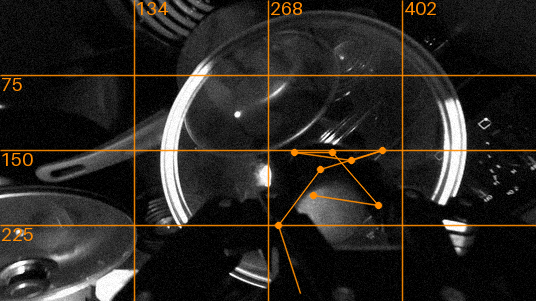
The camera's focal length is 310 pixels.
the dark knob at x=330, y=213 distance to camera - 15.5 cm
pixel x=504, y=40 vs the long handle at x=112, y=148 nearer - The long handle at x=112, y=148
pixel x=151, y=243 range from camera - 60.6 cm
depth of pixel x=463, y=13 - 44.9 cm
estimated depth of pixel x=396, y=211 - 12.6 cm
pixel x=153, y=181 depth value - 51.2 cm
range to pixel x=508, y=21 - 38.6 cm
